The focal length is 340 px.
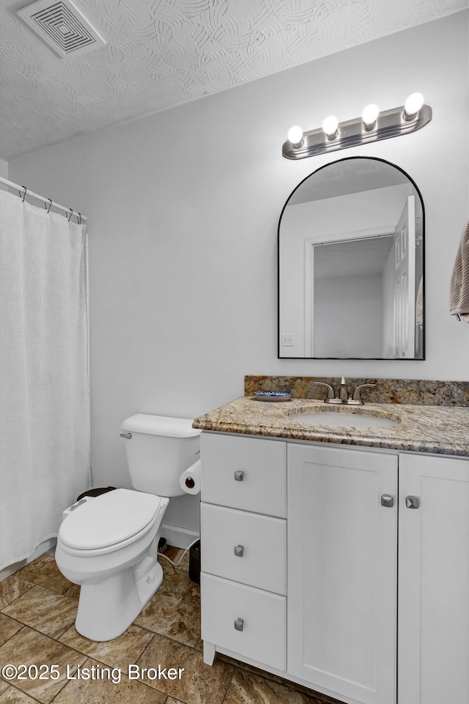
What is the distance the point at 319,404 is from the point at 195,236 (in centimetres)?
108

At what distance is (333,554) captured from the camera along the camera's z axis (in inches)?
40.2

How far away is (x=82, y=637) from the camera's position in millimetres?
1356

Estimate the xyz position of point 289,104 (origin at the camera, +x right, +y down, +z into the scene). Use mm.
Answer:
(260, -1164, 1615)

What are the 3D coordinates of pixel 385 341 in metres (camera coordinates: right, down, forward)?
(0.65, -0.05, 1.48)

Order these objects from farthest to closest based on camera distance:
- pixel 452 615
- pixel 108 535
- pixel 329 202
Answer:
pixel 329 202, pixel 108 535, pixel 452 615

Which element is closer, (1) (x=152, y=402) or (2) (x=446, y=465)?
(2) (x=446, y=465)

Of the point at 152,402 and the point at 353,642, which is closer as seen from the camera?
the point at 353,642

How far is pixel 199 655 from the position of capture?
128cm

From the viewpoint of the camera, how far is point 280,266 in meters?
1.63

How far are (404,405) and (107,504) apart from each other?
4.39 ft

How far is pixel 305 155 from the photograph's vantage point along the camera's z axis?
1.55 metres

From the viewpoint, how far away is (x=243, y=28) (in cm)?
139

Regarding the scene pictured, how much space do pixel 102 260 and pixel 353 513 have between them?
1.90 m

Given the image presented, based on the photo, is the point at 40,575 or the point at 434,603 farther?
the point at 40,575

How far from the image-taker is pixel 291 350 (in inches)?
64.1

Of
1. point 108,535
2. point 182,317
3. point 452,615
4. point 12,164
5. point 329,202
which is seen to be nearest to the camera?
point 452,615

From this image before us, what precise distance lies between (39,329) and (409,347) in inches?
72.3

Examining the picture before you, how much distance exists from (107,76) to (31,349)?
4.59 feet

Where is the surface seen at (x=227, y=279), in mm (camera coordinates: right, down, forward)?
(-36, -371, 1762)

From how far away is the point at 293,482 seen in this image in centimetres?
107

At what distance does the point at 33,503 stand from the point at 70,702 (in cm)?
96

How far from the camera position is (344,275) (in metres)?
1.54
